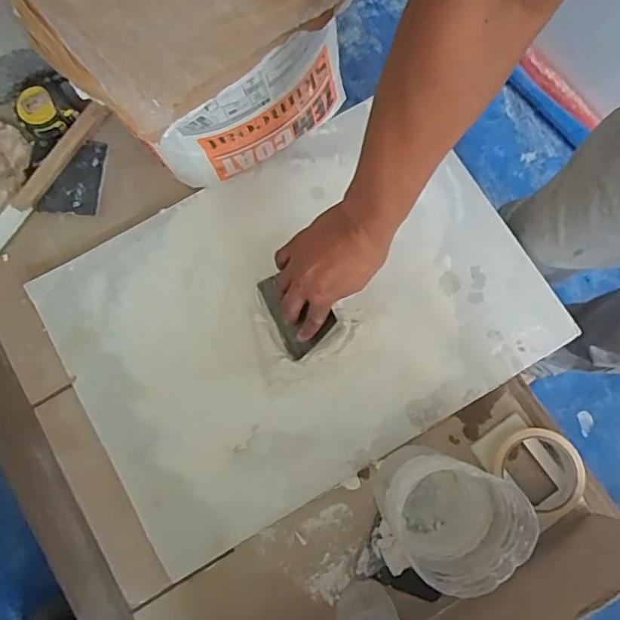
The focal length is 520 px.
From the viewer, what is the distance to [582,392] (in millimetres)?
1148

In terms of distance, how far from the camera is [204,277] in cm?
67.0

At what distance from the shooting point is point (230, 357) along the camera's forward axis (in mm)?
649

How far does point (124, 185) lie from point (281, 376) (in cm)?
33.9

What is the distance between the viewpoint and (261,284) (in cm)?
65.8

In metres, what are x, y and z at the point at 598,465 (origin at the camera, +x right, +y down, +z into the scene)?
(0.597, 0.322, 1.082)

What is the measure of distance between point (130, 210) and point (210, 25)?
0.329 metres

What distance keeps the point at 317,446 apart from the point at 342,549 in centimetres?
12.1

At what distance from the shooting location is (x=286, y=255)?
0.570m

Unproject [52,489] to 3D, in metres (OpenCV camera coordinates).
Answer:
(-0.310, 0.217, 0.631)

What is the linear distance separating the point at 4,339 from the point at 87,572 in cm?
30.3

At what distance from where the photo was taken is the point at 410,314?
0.653 m

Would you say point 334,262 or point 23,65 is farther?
point 23,65

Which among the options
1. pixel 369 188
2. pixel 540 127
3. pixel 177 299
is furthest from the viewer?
pixel 540 127

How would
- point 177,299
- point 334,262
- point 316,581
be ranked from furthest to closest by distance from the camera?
point 177,299 > point 316,581 > point 334,262

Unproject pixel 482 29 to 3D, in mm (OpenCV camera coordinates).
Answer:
(103, -168, 313)

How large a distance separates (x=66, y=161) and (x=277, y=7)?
411 millimetres

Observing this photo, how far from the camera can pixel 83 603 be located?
1.981ft

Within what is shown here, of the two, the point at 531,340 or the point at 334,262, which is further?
the point at 531,340

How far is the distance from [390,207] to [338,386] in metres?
0.253

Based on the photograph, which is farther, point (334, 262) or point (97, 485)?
point (97, 485)

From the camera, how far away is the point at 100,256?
26.69 inches

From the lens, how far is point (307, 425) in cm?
62.8
